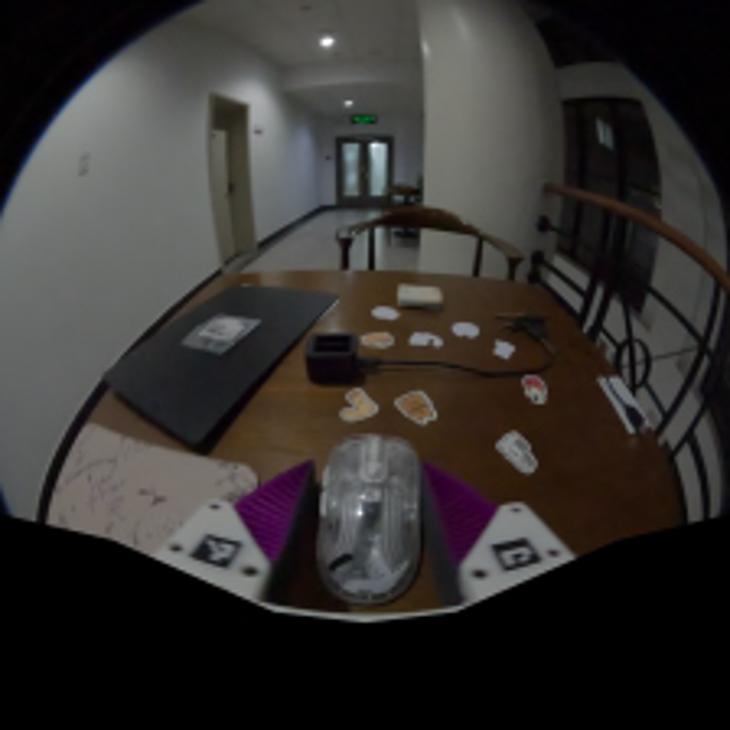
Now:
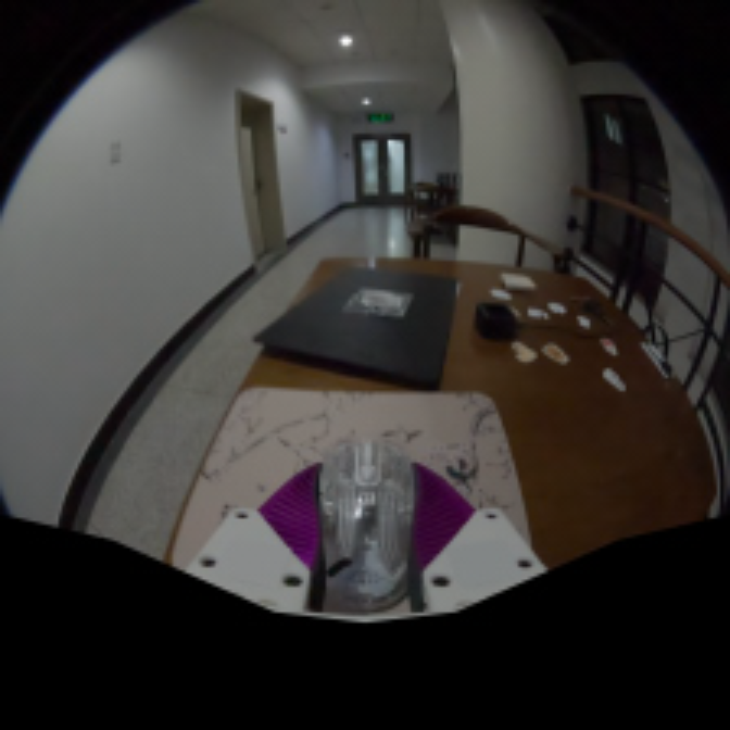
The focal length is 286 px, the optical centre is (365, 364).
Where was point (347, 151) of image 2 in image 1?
[328, 153]
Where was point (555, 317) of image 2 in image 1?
[455, 344]
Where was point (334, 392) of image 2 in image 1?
[128, 439]
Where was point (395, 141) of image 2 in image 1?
[378, 144]
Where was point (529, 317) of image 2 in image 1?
[408, 346]
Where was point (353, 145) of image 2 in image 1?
[335, 147]
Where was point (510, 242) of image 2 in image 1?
[467, 245]
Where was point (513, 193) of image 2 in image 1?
[476, 193]
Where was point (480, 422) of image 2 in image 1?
hidden
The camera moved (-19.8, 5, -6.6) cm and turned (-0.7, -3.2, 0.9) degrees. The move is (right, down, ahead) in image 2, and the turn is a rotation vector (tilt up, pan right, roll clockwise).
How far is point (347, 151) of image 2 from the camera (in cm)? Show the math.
Same point in image 1: (328, 153)
Lens distortion: too large to triangulate
Depth ≈ 516.4 cm
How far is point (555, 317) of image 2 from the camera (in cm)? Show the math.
Same point in image 1: (455, 344)
Lens distortion: too large to triangulate
Depth ≈ 40.2 cm
